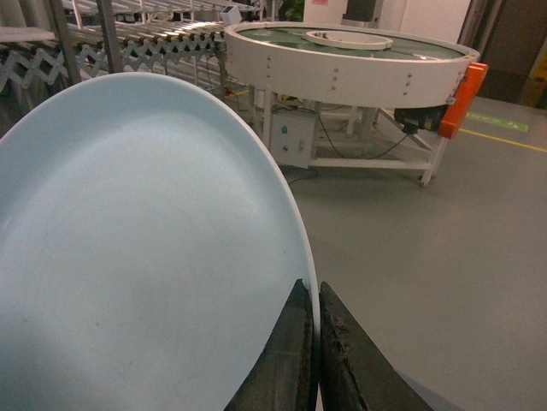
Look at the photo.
which nearer the surface at (358,371) vs the blue tray at (146,258)	the surface at (358,371)
closer: the surface at (233,275) or the surface at (68,147)	the surface at (233,275)
estimated depth of the surface at (217,163)	4.9 inches
depth order the surface at (230,50) vs the surface at (40,234) - farther	the surface at (230,50)
